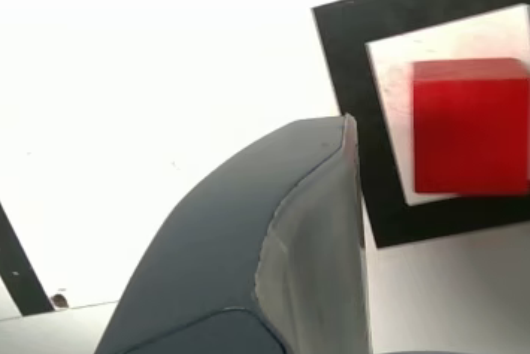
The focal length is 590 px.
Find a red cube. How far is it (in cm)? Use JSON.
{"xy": [471, 102], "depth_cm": 19.3}
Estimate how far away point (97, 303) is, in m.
0.290
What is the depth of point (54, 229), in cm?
27.7
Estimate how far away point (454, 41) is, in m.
0.223
